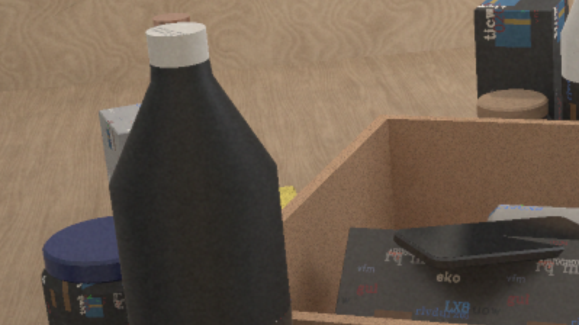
<question>Distance between the spot at (38, 317) and the spot at (151, 64) please
Report lengths in inches.</question>
<answer>Roughly 19.4 inches.</answer>
<question>Is it the case that the spot at (108, 317) is closer to the camera than the spot at (38, 317)?</question>
<answer>Yes.</answer>
<question>Tell me the distance from the viewpoint to the phone at (491, 241). Report lengths in inches.</question>
<answer>Roughly 35.6 inches.</answer>
<question>Checking: how far is the spot at (557, 251) from my camera right now in inches?</question>
<answer>Roughly 35.3 inches.</answer>
